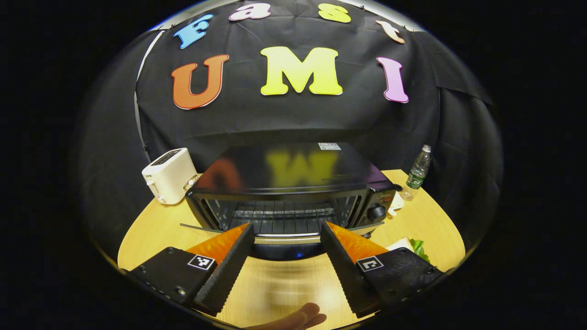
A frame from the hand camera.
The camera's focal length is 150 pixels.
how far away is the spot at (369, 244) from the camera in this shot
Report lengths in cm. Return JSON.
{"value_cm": 9.1}

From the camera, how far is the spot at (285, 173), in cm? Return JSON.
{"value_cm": 21.9}

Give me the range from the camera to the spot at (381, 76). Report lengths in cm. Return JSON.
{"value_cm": 43.7}

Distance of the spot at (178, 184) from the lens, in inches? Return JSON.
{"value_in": 15.5}

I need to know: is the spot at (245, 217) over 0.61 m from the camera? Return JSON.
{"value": false}

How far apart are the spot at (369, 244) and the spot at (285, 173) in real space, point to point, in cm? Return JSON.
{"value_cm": 16.0}

